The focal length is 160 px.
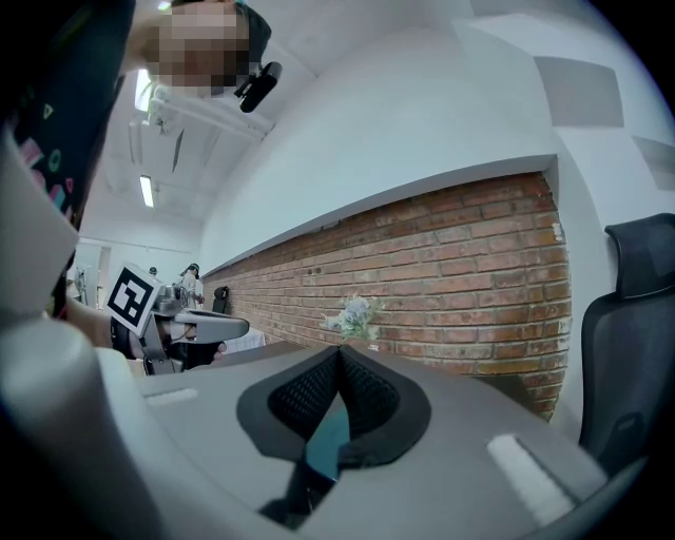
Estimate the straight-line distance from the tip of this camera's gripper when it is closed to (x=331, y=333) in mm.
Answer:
715

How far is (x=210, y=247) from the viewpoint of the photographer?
2314 millimetres

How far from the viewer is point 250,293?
1.395 meters

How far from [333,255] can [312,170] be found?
470 mm

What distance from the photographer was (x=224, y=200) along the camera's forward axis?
6.735 feet

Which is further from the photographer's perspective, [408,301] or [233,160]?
[233,160]

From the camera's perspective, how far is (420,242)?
55.2cm

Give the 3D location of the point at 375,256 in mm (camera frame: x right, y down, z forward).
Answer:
(150, -56, 659)

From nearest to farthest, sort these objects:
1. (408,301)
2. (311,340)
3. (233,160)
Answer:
(408,301) < (311,340) < (233,160)

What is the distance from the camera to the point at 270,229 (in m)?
0.961

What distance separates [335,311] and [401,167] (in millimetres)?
670

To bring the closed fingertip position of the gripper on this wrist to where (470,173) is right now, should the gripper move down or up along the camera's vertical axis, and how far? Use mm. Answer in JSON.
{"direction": "up", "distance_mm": 355}

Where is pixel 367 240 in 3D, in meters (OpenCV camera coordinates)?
(0.120, -0.128, 0.689)

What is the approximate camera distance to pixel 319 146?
0.746 meters

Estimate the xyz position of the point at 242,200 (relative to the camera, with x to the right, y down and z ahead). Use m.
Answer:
(-1.024, -0.721, 1.427)

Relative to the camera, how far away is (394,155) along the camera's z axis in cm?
48.3

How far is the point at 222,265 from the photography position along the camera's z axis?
176.3 cm

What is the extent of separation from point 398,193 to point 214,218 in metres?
3.148

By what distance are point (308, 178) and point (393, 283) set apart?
26.54 inches

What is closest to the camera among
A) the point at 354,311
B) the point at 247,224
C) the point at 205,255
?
the point at 354,311

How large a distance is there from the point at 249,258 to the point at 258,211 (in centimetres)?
57.7

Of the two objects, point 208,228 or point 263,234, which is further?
point 208,228

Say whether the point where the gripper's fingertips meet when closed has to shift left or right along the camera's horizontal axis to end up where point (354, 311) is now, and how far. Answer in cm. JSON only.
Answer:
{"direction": "right", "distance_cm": 5.4}

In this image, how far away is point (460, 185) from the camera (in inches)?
18.15

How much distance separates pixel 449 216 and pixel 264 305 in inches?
52.42

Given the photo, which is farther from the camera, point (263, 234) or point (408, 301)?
point (263, 234)

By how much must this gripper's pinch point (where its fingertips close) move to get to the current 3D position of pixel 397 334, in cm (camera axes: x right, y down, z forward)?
(22.7, 20.0, 46.8)
